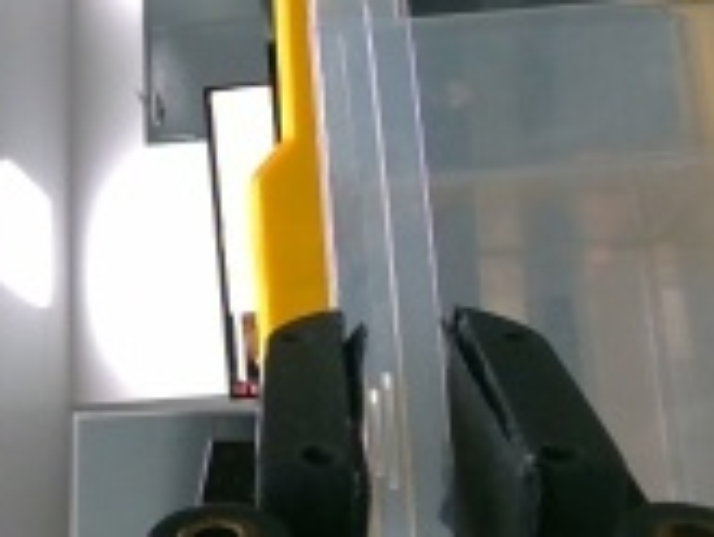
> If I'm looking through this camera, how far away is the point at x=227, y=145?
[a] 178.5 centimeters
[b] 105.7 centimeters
[a] 178.5 centimeters
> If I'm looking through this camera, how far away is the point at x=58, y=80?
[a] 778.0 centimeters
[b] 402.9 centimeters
[b] 402.9 centimeters
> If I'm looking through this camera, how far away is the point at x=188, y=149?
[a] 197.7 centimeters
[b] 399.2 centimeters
[b] 399.2 centimeters
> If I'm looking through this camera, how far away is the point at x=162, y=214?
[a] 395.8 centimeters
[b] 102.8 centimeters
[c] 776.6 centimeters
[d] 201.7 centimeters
[a] 395.8 centimeters
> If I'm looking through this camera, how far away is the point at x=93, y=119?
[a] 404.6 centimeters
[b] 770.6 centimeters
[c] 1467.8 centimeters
[a] 404.6 centimeters
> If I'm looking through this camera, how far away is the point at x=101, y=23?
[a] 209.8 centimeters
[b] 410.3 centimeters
[b] 410.3 centimeters
